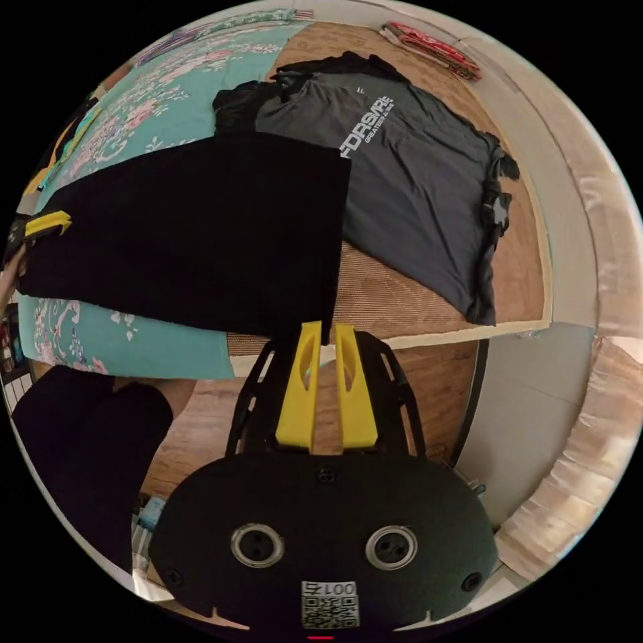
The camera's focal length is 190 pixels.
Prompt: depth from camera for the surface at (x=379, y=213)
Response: 29.7 centimeters.

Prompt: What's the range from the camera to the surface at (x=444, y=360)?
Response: 127.6 centimeters.

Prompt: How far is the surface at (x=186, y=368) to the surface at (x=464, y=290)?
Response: 55.9 centimeters.

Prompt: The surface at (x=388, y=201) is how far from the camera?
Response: 29.9 centimeters.

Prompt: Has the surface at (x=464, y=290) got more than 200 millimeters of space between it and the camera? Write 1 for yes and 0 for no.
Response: 1

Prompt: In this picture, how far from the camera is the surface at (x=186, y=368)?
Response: 25.7 centimeters.

